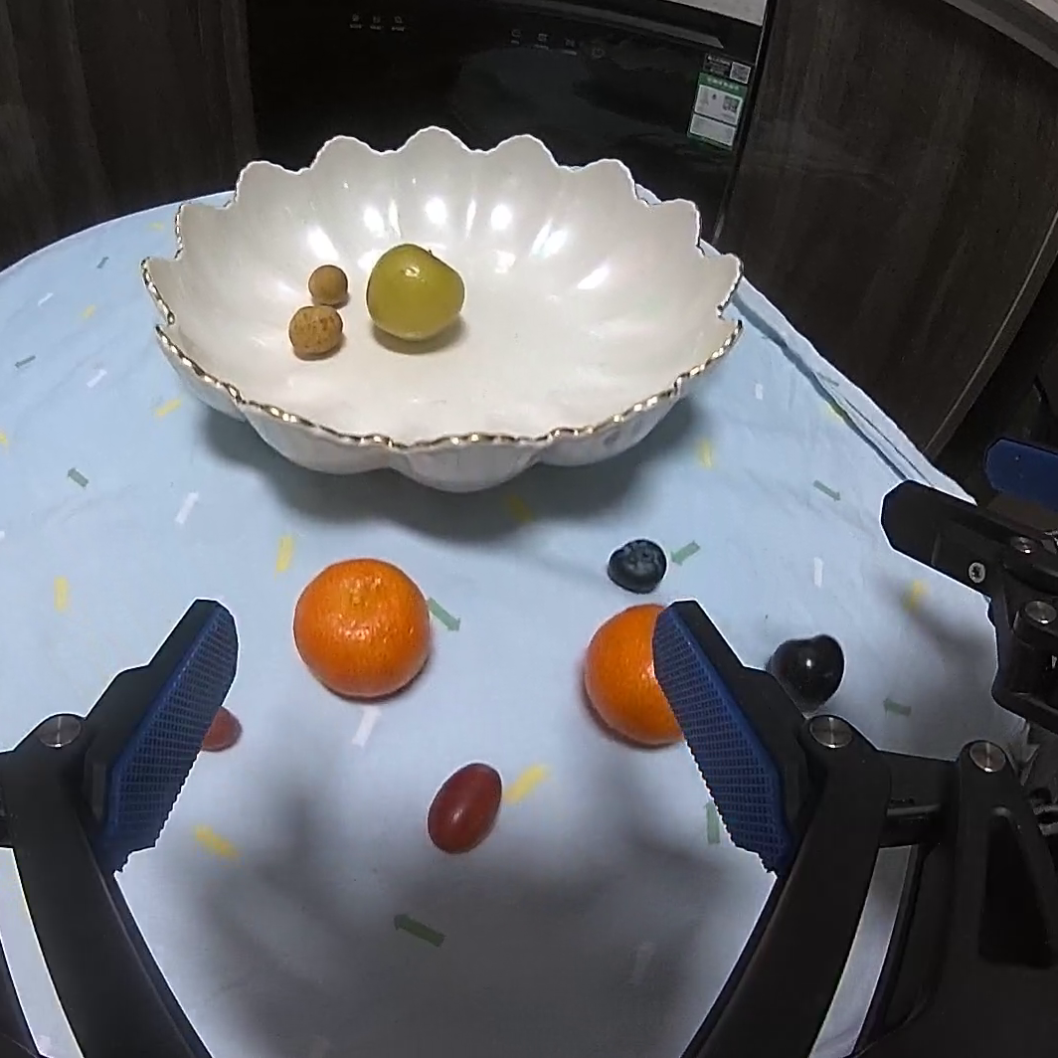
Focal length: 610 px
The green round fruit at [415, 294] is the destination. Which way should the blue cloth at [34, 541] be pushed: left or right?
Right
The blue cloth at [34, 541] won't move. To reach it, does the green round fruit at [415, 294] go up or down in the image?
Down
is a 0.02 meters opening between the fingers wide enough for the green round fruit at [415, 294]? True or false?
False
